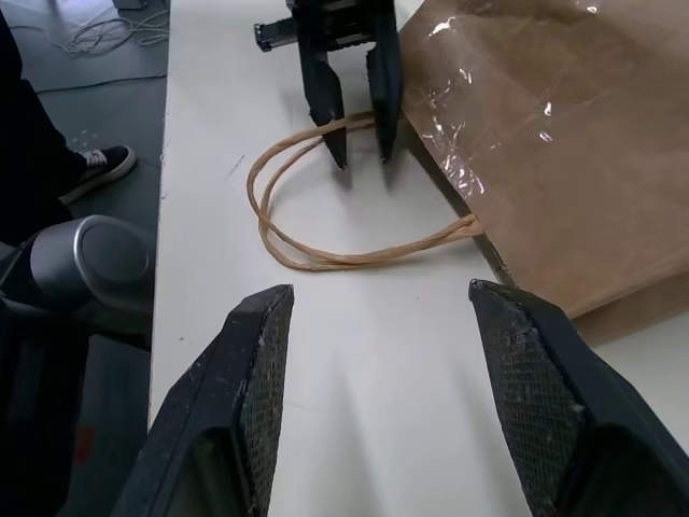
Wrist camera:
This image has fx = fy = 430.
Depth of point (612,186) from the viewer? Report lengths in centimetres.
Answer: around 15.7 cm
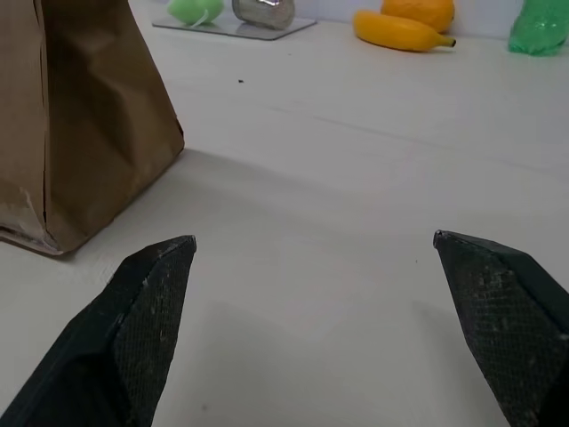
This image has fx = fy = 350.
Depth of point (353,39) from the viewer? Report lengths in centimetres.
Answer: around 51.6 cm
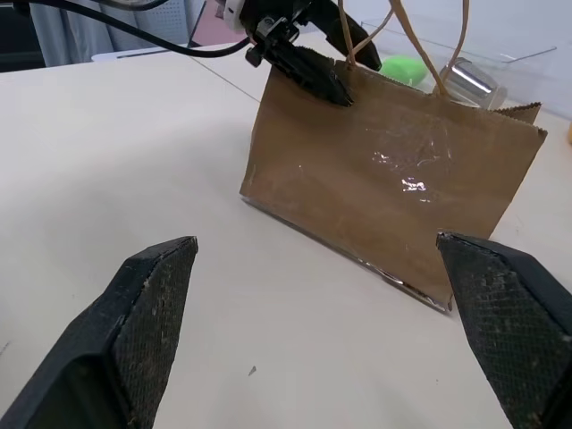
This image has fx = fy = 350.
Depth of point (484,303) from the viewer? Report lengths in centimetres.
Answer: around 7.9 cm
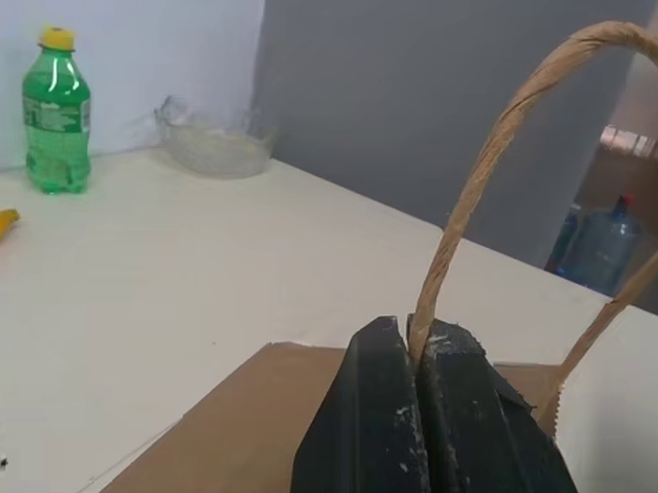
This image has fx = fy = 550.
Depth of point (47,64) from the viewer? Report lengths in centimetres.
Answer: around 55.2 cm
